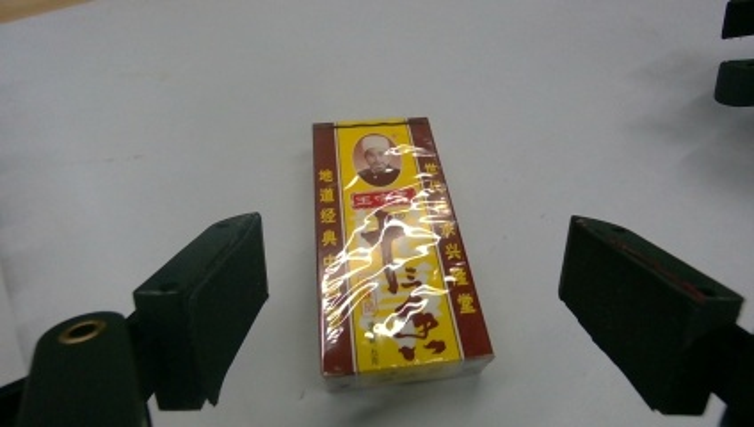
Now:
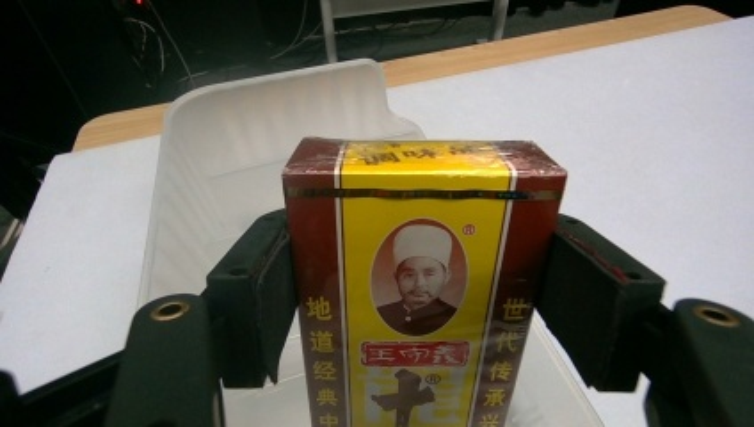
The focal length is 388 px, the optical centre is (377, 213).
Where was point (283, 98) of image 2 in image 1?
out of view
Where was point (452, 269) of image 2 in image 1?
moved
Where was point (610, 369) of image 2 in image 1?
on the gripper
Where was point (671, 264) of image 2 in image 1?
hidden
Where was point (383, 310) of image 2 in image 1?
moved
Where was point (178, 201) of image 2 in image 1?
out of view
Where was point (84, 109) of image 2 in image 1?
out of view
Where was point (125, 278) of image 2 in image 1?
out of view
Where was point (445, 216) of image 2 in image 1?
moved
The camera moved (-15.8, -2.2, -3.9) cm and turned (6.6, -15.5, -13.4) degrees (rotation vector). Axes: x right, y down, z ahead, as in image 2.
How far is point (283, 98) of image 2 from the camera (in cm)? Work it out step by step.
Match in image 1: out of view, so can't triangulate
Depth ≈ 23.6 cm
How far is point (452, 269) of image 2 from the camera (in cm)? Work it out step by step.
Match in image 1: it moved, so can't triangulate
Depth ≈ 8.5 cm
